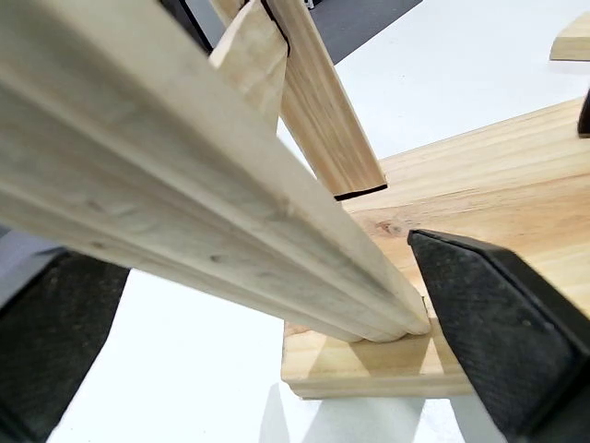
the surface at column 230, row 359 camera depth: 18 centimeters
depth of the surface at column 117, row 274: 8 centimeters
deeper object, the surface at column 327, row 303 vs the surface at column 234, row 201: the surface at column 327, row 303
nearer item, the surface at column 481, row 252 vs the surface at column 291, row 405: the surface at column 481, row 252
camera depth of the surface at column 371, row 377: 12 centimeters
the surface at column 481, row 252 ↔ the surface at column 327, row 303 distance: 4 centimeters
